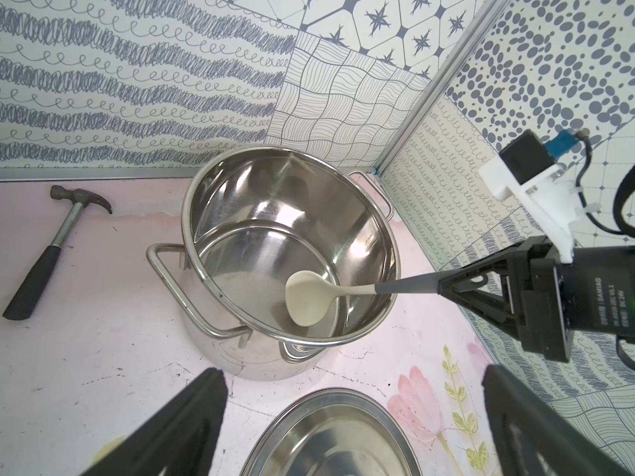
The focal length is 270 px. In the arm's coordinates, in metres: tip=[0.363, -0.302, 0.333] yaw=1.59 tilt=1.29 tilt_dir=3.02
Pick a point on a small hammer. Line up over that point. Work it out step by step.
Small hammer: pixel (53, 252)
Spot straight below the gripper: (224, 474)
Offset right in the image ≈ -0.256 m
Offset up in the image ≈ 0.174 m
Image right, in the arm's axes = (cos(yaw), sin(yaw)) = (cos(1.59), sin(1.59)) = (-0.019, 1.000)
Image up, in the arm's axes = (-sin(yaw), cos(yaw)) = (-1.000, -0.019)
Move = offset right * image right + offset up * image up = -0.256 * (-0.019, 1.000) + 0.174 * (-1.000, -0.019) = (-0.169, -0.259) m
New position = tip + move = (0.363, -0.302) + (-0.169, -0.259) = (0.194, -0.561) m
Distance to move = sqrt((-0.169)^2 + (-0.259)^2) = 0.309 m
Lined up to begin with (within 0.02 m)? 0.309 >= 0.02, so no
